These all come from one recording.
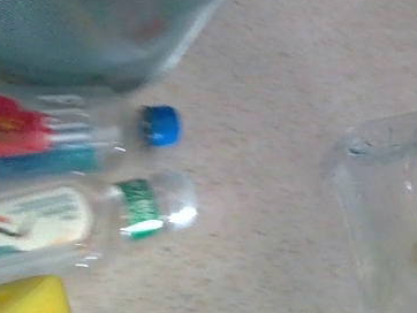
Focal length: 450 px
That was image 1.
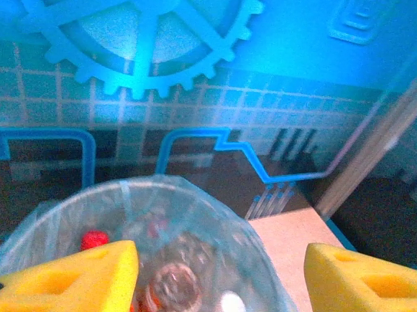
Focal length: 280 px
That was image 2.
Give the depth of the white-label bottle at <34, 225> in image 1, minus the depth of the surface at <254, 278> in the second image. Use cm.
-6.1 centimeters
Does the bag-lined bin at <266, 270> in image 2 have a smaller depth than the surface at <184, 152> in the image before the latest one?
yep
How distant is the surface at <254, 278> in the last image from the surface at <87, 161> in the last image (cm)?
28.4 centimeters
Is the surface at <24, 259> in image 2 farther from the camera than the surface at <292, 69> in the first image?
nope
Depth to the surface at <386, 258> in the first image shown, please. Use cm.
18.6 centimeters
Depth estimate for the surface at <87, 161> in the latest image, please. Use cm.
41.8 centimeters
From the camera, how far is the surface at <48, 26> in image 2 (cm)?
28.9 centimeters
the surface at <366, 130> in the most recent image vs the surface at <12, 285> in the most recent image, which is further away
the surface at <366, 130> in the most recent image
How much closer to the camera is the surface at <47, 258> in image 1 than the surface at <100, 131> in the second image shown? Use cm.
13.9 centimeters
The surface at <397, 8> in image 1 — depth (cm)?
59.5 centimeters
